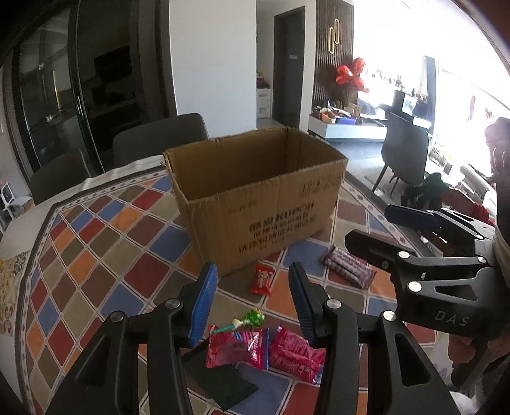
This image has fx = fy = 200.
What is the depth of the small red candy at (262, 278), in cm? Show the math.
Actual size ~ 4.4 cm
Endpoints: (259, 295), (266, 265)
Size in pixels = sqrt((266 - 259)**2 + (295 - 265)**2) = 31 px
Depth = focal length * actual size / size in pixels = 200 * 4.4 / 31 = 28.4 cm
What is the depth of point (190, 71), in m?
0.99
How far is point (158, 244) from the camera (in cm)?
32.8
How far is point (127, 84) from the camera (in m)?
2.11
